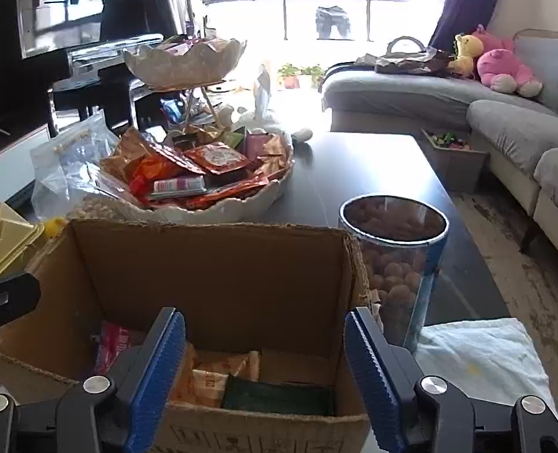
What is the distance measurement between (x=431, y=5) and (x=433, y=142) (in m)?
2.132

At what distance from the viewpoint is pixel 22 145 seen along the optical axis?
4.023 ft

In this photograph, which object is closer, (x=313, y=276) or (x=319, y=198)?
(x=313, y=276)

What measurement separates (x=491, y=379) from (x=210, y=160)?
438mm

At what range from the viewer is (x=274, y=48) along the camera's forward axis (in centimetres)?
375.8

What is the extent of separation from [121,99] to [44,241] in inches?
67.86

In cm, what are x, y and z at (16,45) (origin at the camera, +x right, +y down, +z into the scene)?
(-120.3, -83.3, 118.3)

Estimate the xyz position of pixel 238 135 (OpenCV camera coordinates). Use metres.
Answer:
(-0.062, -0.142, 0.546)

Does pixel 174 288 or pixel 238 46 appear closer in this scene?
pixel 174 288

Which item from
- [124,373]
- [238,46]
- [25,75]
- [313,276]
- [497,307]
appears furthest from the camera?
[25,75]

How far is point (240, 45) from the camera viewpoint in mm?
471

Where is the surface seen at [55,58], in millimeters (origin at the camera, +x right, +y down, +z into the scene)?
(-959, -725, 1220)

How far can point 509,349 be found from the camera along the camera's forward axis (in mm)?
308

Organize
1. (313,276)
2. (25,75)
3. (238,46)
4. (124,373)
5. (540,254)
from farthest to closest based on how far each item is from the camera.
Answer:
(25,75) → (540,254) → (238,46) → (313,276) → (124,373)

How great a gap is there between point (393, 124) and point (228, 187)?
1.465m

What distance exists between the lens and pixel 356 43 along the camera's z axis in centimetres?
361.4

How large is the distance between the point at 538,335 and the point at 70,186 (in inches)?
44.56

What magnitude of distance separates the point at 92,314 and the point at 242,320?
142mm

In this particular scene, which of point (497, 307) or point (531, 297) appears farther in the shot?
point (531, 297)

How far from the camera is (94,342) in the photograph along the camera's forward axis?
0.295 m

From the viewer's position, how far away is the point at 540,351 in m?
0.732

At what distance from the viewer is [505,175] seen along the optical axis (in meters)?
1.231

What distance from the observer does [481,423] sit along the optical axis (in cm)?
6.7
